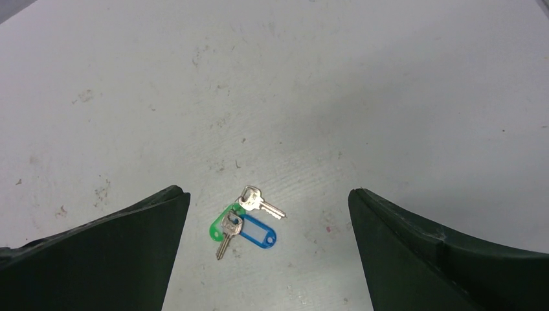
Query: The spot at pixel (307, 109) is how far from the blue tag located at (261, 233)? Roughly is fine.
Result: 141 millimeters
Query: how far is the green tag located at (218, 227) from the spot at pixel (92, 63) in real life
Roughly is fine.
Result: 303 millimeters
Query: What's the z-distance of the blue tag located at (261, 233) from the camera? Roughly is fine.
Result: 294 millimeters
